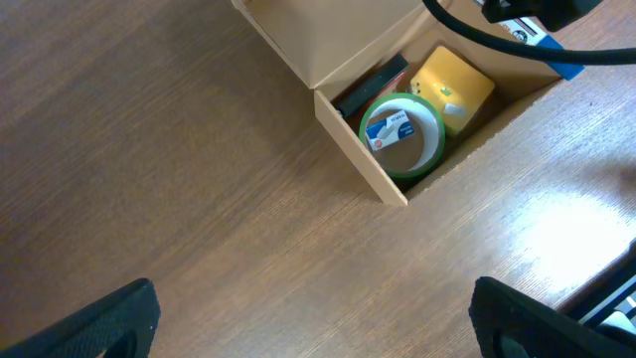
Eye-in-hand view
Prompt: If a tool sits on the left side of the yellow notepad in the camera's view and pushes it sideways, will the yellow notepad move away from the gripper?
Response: yes

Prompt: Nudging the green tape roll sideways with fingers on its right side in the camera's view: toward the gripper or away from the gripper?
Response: toward the gripper

